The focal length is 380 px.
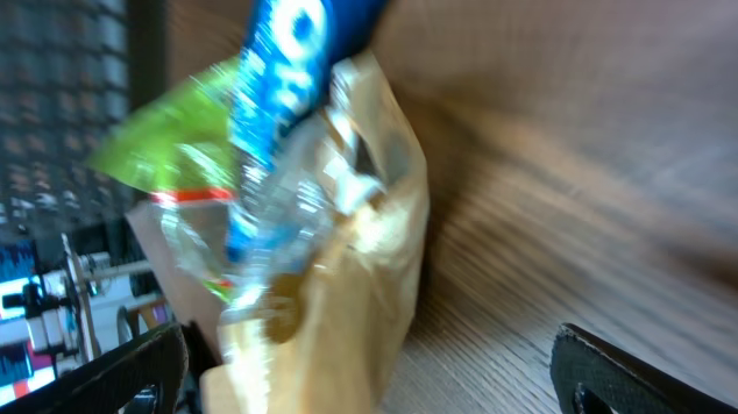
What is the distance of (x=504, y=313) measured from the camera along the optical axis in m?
0.149

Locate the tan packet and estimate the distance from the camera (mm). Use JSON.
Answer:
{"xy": [364, 277], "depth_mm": 150}

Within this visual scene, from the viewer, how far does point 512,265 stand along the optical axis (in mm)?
144

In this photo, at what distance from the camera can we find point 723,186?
0.098 metres

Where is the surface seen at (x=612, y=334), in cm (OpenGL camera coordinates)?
(7.9, -4.1, -12.1)

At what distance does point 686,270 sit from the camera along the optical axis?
105 millimetres

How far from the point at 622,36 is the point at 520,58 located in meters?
0.031

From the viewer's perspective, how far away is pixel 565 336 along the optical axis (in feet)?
0.291

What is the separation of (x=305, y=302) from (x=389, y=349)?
0.182 feet

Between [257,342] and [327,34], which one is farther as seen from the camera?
[327,34]

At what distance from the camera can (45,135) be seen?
0.378m

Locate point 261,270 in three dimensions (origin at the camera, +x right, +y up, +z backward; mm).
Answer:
(-38, -22, -133)

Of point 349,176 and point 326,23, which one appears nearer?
point 349,176

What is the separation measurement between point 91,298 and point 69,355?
1.408 ft

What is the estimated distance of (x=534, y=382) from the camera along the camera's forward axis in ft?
0.472

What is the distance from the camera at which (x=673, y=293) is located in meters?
0.108

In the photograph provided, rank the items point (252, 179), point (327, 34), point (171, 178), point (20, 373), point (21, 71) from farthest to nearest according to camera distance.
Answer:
point (20, 373)
point (21, 71)
point (171, 178)
point (252, 179)
point (327, 34)

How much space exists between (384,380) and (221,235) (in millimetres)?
138
